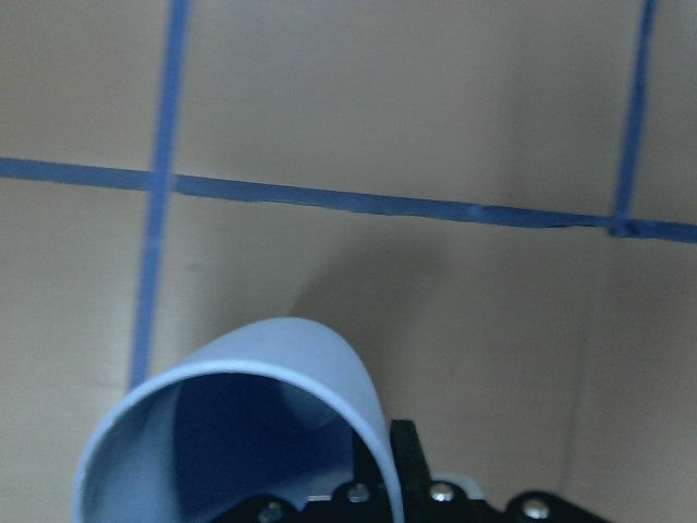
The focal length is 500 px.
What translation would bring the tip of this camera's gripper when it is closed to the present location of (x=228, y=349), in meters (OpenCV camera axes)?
(-0.052, -0.030, 0.002)

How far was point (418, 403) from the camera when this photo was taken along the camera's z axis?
269mm

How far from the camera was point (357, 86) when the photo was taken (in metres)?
0.261

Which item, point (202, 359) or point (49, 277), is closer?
point (202, 359)

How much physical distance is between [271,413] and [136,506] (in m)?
0.087

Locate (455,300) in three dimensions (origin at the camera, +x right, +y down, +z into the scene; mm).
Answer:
(54, 21, 268)

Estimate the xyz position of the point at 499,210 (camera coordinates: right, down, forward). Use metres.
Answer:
(0.077, -0.026, 0.266)

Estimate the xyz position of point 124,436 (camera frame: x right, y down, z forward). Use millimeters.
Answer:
(-69, 53, 152)

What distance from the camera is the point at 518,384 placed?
0.271 metres

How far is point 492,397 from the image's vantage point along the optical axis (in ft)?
0.888

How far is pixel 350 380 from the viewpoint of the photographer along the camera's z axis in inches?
6.63

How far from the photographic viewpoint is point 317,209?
263mm

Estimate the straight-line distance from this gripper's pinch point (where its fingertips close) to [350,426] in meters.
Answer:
0.074

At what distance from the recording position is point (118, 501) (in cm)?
15.3

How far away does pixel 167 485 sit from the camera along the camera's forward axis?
0.570ft

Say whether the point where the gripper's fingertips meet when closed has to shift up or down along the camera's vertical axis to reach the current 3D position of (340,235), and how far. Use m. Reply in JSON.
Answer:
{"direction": "up", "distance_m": 0.072}

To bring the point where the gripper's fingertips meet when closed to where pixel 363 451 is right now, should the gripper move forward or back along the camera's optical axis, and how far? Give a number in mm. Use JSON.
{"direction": "back", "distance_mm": 23}

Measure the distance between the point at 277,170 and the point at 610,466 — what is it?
0.241 m

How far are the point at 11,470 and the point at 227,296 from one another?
14.6cm

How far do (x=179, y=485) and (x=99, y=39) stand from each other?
0.717ft

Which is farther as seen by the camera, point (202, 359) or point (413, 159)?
point (413, 159)

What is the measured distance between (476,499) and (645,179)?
0.220m

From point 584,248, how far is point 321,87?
16.3cm

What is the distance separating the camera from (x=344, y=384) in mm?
154
